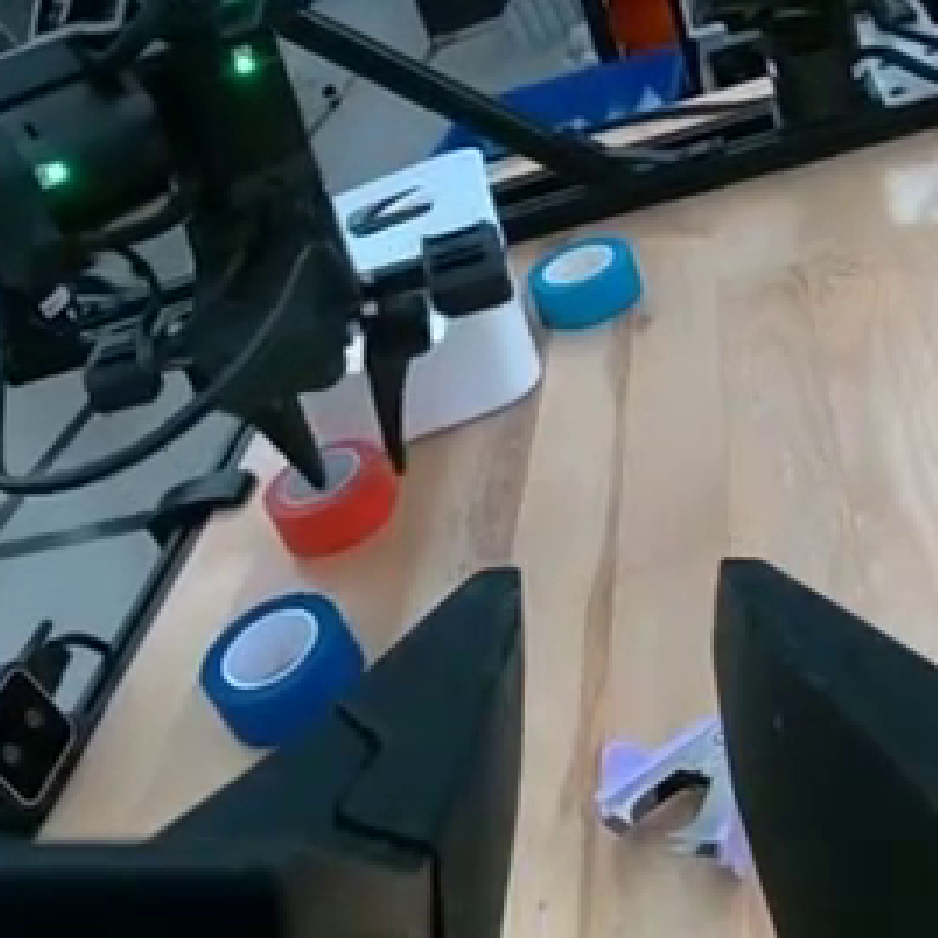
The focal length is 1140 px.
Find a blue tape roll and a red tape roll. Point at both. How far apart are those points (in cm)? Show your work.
Blue tape roll: pixel (285, 663), depth ≈ 43.9 cm
Red tape roll: pixel (327, 516), depth ≈ 52.6 cm
Offset across the image ≈ 4.9 cm
Depth offset = 52.6 - 43.9 = 8.7 cm
Straight-line distance = √(offset across the image² + depth offset²) = √(4.9² + 8.7²) = 10.0 cm
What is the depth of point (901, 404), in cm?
47.6
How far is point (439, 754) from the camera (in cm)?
6.7
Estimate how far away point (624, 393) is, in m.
0.562
